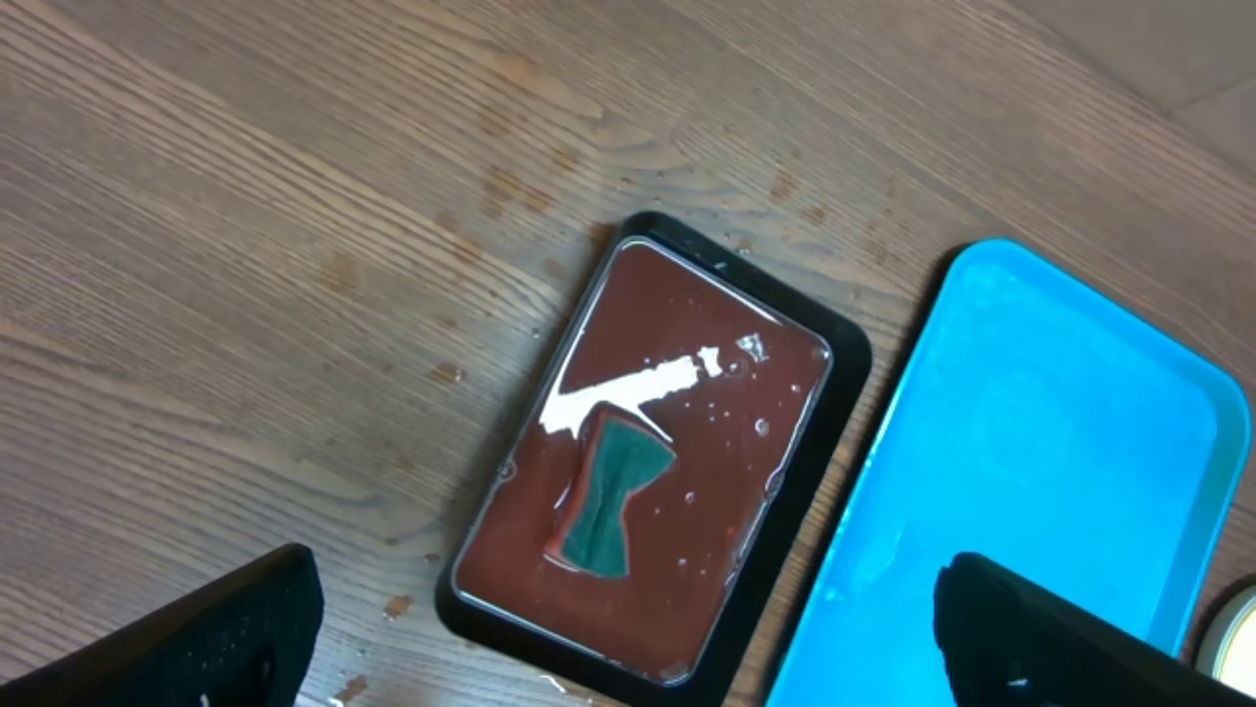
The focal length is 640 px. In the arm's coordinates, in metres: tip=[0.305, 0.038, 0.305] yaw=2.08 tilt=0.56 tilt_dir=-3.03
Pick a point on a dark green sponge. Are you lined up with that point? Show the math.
Dark green sponge: at (613, 501)
Where the gripper would land: (512, 434)
Offset right in the picture ≈ 0.064 m
Offset up in the picture ≈ -0.043 m
Picture right, in the arm's axes = (cos(yaw), sin(yaw)) = (cos(2.08), sin(2.08)) = (-0.487, 0.873)
Picture up, in the arm's axes = (-sin(yaw), cos(yaw)) = (-0.873, -0.487)
Move = offset right × picture right + offset up × picture up = 0.064 × (-0.487, 0.873) + (-0.043) × (-0.873, -0.487) = (0.006, 0.077) m
Goal = tip + move = (0.305, 0.038) + (0.006, 0.077) = (0.311, 0.115) m
Distance to move = √(0.006² + 0.077²) = 0.077 m
Lined up (within 0.02 m)? 0.077 ≥ 0.02, so no
